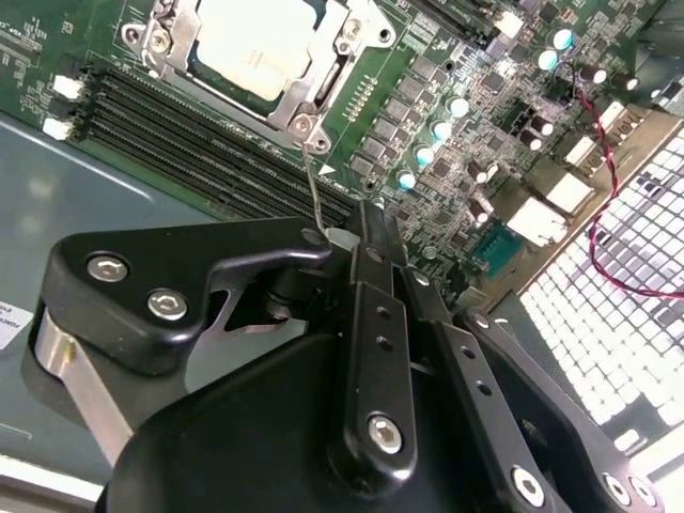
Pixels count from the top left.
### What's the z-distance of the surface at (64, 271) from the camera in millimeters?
68

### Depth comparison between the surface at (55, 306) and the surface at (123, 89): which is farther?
surface at (123, 89)

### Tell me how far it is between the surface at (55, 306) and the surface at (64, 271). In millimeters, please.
7

